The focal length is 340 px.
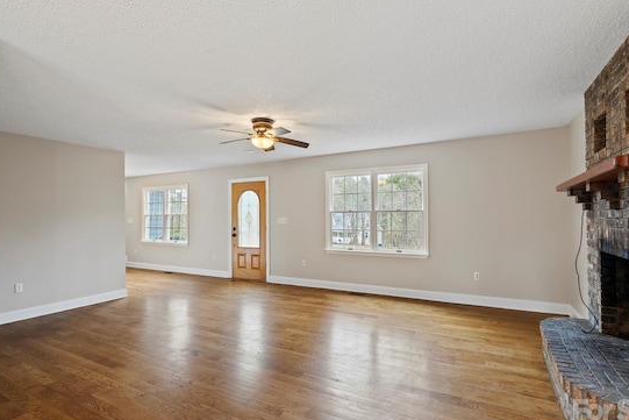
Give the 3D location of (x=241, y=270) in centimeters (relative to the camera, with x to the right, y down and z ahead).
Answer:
(-156, 130, 717)

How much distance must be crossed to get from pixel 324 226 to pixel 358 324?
2.39 metres

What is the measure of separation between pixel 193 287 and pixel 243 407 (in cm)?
435

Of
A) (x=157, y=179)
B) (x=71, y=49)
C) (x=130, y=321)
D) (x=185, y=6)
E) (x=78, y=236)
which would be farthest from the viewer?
(x=157, y=179)

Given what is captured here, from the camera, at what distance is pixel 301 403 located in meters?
2.31

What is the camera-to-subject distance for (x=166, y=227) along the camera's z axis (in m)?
8.23

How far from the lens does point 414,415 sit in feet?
7.02

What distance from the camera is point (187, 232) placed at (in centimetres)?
785

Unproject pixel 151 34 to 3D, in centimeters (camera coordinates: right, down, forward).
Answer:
(-100, -108, 213)

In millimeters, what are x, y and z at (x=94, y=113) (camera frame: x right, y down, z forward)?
(-2333, -1021, 3656)

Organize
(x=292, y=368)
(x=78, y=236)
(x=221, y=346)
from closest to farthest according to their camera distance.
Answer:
(x=292, y=368)
(x=221, y=346)
(x=78, y=236)

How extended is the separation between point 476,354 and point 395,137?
2.97 metres

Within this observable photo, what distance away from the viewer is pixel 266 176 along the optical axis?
6.84 metres

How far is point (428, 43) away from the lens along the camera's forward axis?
2243 mm

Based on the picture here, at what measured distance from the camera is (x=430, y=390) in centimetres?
246

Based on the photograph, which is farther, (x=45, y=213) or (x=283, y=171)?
(x=283, y=171)

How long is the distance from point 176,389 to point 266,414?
0.81 meters

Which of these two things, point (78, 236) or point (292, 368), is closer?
point (292, 368)

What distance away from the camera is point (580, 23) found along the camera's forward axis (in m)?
2.05

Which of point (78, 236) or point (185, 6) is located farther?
point (78, 236)

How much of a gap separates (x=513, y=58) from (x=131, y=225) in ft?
29.4

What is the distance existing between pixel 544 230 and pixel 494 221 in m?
0.60

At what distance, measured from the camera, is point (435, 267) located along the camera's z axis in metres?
5.07
